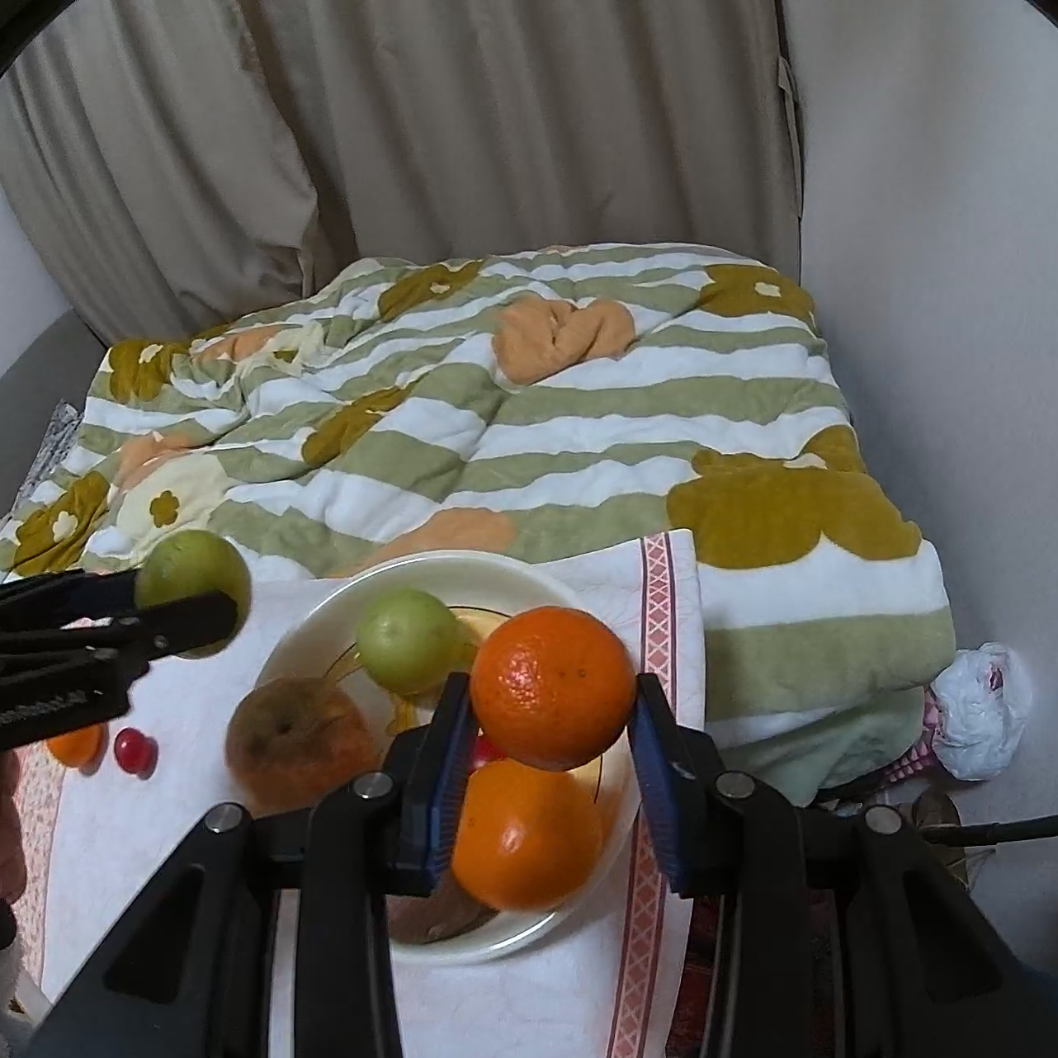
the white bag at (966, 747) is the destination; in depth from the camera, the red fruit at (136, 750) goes farther
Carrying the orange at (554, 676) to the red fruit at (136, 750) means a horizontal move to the left in the frame.
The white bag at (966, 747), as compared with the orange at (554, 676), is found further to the right in the image.
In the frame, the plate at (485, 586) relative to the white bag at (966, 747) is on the left.
